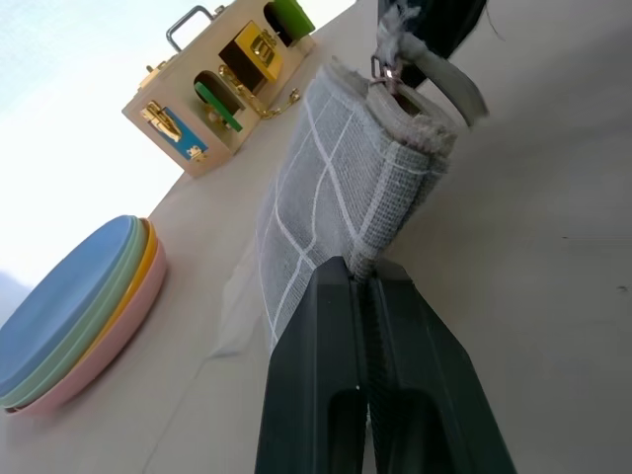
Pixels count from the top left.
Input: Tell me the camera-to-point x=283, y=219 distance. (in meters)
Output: 0.149
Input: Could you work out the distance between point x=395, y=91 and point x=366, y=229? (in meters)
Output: 0.044
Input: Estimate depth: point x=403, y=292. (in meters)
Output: 0.073
